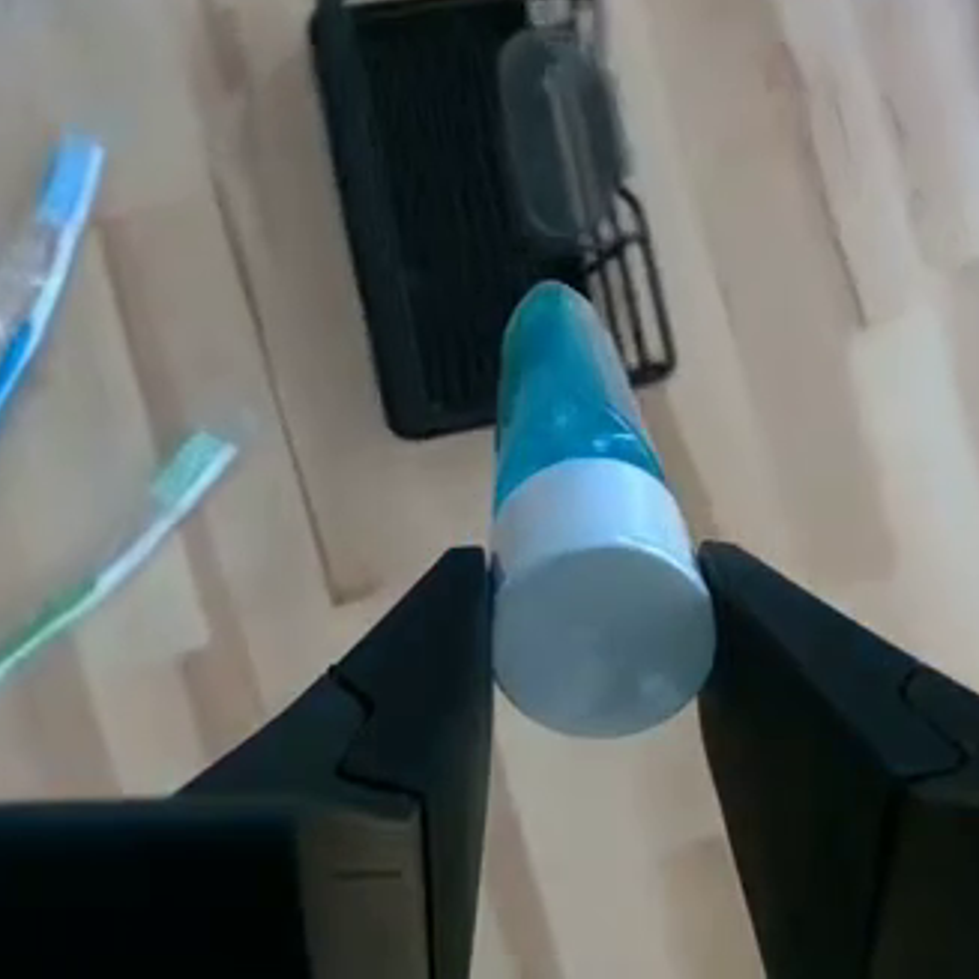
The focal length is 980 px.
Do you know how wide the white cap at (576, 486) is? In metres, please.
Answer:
I'd say 0.020 m.
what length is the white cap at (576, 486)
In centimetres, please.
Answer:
2.8 cm.
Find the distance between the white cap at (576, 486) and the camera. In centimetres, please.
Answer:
Estimated at 10.1 cm.
